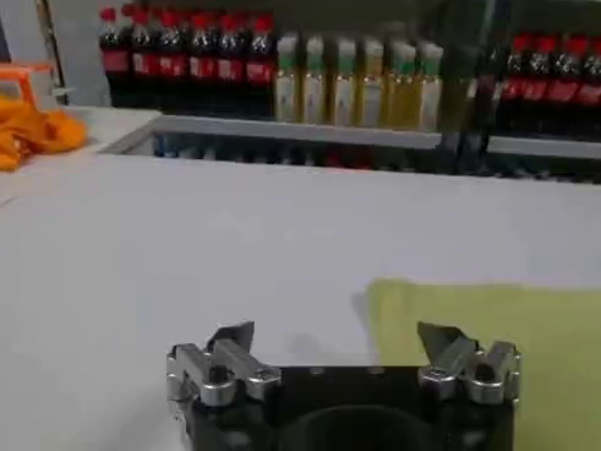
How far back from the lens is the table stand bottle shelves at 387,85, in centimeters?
100.6 cm.
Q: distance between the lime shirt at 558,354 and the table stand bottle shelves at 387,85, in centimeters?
86.7 cm.
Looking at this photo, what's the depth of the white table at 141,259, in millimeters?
337 mm.
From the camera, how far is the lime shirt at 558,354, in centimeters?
25.8 cm.
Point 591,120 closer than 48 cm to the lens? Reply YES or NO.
NO.
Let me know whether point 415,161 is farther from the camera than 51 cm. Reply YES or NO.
YES.
